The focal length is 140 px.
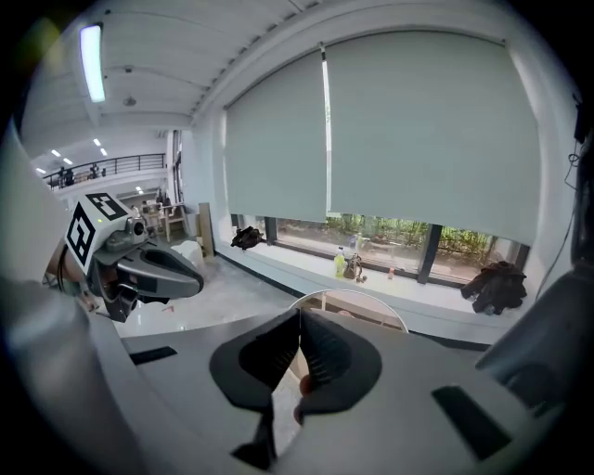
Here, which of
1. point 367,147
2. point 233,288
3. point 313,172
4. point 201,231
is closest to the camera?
point 367,147

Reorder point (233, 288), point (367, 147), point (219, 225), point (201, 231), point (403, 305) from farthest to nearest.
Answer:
point (201, 231) → point (219, 225) → point (233, 288) → point (367, 147) → point (403, 305)

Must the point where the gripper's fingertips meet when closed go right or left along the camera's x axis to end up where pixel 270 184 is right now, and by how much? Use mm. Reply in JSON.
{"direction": "left", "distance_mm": 327}

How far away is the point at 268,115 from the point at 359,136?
1170mm

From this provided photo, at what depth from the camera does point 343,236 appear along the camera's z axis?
1.51m

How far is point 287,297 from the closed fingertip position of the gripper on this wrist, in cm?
163.0

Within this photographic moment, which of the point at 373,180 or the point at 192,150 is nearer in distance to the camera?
the point at 373,180

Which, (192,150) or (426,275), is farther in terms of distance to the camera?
(192,150)

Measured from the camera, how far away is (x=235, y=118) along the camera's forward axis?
172.7cm

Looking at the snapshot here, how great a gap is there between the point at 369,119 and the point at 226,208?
246.1cm

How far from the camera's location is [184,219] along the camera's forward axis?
2843 millimetres

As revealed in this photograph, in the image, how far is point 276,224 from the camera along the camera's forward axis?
200.1 cm

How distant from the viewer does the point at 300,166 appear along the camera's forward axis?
52.88 inches

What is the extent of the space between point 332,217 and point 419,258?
97.5cm

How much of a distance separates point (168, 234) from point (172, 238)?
0.649 feet

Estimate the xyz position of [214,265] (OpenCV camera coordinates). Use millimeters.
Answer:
(-1525, 511, 2338)

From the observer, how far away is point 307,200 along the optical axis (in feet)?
4.60

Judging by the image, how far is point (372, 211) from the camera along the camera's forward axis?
107.7cm

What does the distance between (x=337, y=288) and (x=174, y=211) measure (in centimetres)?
463.5

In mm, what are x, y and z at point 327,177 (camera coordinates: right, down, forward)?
(270, -558, 1222)

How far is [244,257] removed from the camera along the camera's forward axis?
202.5cm

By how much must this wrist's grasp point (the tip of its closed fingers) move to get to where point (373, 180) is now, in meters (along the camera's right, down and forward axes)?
(0.620, -0.521, 0.905)

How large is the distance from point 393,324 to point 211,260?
9.789 feet

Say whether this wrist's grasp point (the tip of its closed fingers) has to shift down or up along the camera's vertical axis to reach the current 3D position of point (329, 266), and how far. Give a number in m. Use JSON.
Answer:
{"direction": "down", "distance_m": 0.236}

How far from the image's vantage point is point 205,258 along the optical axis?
262.2 cm

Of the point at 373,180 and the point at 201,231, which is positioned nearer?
the point at 373,180

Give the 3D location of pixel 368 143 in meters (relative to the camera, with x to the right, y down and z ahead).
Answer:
(0.571, -0.773, 0.948)
